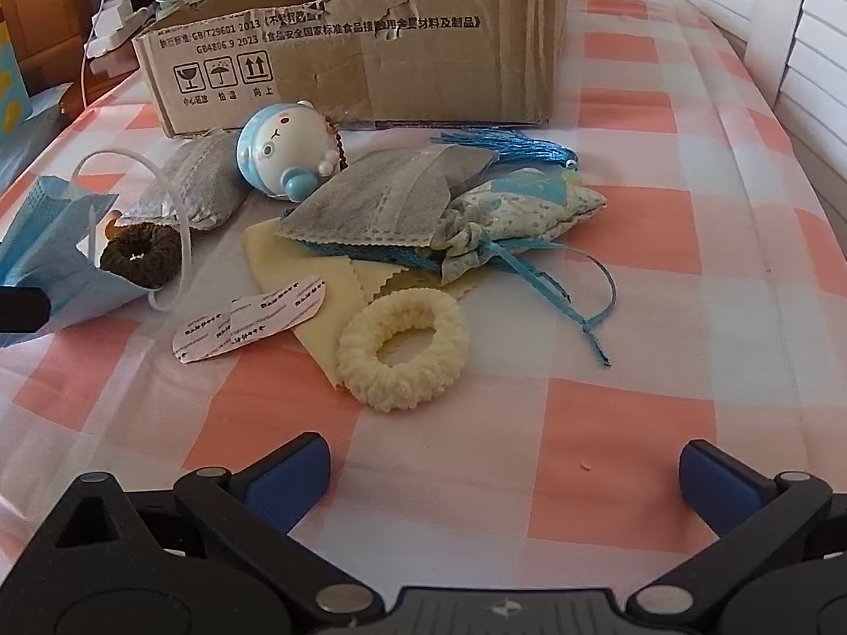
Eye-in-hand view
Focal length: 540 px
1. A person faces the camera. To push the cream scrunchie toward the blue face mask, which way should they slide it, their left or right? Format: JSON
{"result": "right"}
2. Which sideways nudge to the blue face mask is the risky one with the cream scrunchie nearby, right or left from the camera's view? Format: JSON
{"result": "right"}
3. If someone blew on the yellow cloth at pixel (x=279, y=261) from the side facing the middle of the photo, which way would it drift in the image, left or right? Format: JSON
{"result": "left"}
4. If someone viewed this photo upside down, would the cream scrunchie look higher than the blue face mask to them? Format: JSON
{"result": "yes"}
